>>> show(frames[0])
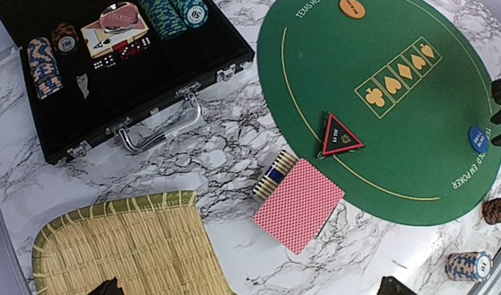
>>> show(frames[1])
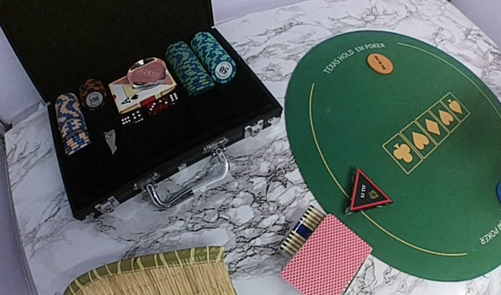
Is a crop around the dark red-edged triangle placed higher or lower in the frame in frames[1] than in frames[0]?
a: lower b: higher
a
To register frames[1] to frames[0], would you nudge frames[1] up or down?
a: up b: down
a
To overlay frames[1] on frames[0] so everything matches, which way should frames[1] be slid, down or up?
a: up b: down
a
